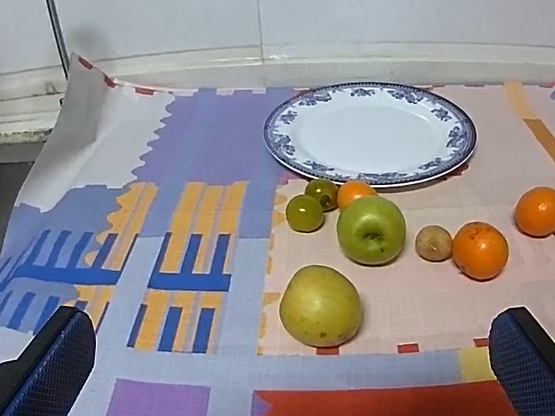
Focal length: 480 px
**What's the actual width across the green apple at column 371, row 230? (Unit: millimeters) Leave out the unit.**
48

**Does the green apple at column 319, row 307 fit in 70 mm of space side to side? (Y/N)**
Y.

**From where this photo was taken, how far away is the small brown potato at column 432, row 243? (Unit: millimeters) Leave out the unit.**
333

